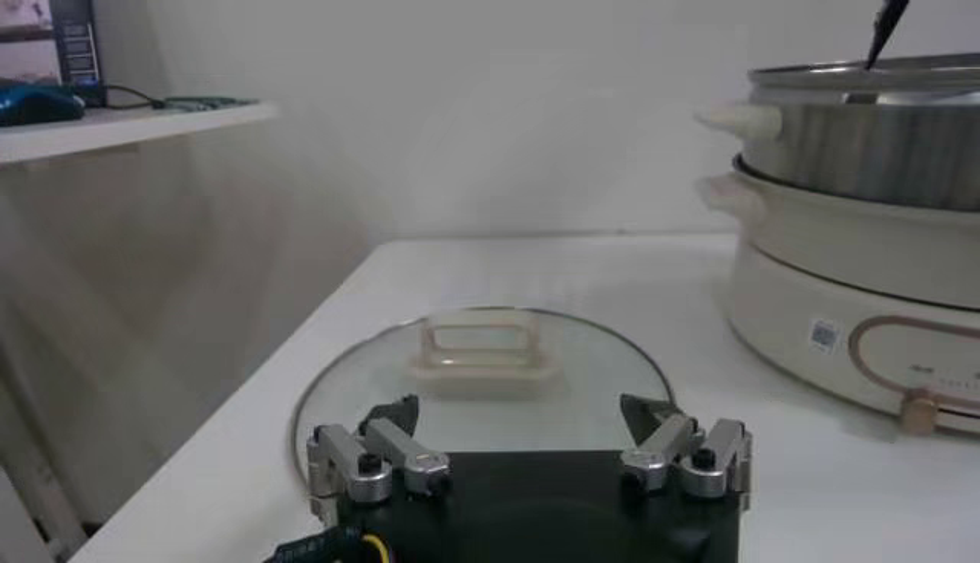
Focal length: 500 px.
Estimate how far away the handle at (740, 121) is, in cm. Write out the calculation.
Physical size ≈ 5.8 cm
Opposite edges: (699, 121), (781, 121)
Size in the image = 781 - 699 = 82 px
Depth = focal length * physical size / size in the image = 500 * 5.8 / 82 = 35.4 cm
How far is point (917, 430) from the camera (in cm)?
31.3
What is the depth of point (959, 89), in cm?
25.6
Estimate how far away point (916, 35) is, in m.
0.60
